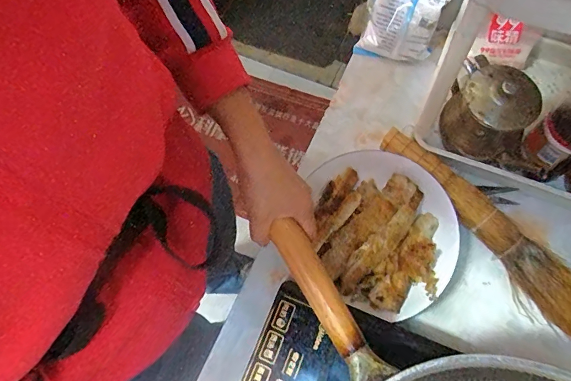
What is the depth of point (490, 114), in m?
0.45
